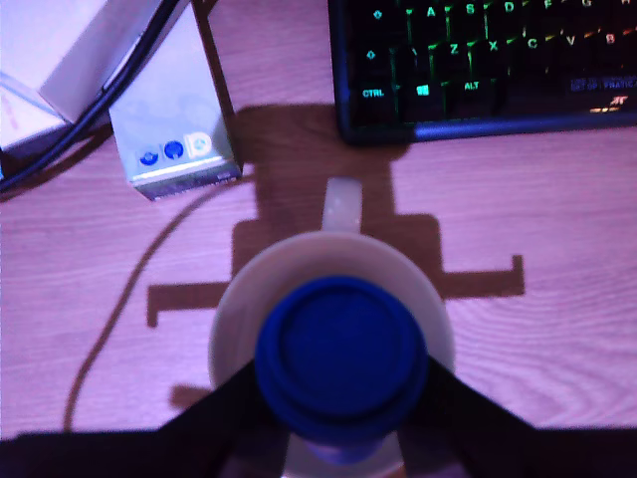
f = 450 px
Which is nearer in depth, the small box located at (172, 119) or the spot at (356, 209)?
spot at (356, 209)
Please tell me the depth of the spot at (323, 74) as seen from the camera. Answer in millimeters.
250
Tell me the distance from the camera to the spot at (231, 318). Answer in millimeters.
154
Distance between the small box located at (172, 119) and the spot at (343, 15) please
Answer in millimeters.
99
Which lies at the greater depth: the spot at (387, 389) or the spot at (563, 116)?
spot at (563, 116)
